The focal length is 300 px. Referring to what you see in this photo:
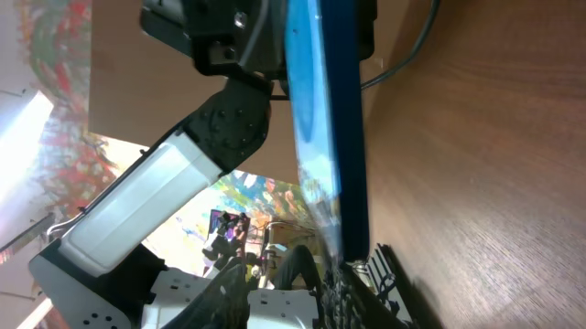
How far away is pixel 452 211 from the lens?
408mm

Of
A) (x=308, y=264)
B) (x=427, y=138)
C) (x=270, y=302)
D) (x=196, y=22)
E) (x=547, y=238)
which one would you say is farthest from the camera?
(x=308, y=264)

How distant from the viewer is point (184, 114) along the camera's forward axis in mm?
804

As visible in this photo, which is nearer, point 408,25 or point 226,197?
point 408,25

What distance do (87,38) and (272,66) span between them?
8.300ft

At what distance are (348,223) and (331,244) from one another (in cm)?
1.2

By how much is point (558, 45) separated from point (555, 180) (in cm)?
14.8

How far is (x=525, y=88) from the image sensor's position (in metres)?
0.339

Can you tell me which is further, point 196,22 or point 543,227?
point 543,227

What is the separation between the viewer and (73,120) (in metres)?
2.278

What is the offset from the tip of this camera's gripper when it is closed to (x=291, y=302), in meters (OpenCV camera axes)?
(0.001, 0.134, 0.264)

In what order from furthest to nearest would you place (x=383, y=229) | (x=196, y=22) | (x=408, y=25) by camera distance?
1. (x=408, y=25)
2. (x=383, y=229)
3. (x=196, y=22)

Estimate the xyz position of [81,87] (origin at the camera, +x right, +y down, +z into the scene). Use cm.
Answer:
(-155.7, -56.9, 218.9)

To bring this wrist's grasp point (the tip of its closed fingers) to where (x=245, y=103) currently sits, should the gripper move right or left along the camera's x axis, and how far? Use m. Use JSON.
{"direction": "left", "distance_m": 0.037}

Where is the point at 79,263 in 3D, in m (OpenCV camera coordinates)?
(-0.213, 0.101, 0.297)

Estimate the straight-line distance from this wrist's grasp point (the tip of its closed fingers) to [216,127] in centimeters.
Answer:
18.2

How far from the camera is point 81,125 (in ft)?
7.522

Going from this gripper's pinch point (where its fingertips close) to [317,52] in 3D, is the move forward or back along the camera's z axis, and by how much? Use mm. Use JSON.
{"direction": "back", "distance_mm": 32}

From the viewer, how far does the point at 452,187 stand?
1.375ft

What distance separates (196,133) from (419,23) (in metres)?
0.587

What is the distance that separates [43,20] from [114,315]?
2.590m

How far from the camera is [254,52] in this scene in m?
0.139

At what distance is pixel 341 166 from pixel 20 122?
2.775 m

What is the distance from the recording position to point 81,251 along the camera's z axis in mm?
293

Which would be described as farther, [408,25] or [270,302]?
[408,25]

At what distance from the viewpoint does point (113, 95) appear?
793 millimetres

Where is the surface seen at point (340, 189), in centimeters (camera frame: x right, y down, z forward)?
(1.1, 0.6, 6.4)
